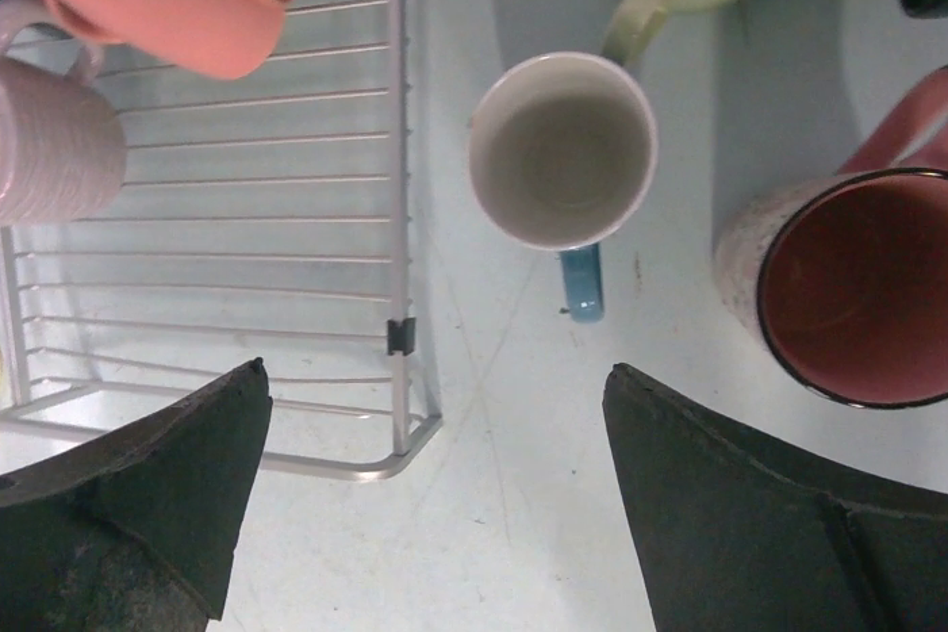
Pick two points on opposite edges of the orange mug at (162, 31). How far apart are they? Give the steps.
Real span ~ 11.7 cm
Edge pixels: (69, 31), (280, 31)
Span in pixels = 280 - 69 = 211 px
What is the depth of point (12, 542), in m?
0.060
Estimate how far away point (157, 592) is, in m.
0.090
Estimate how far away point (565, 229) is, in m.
0.280
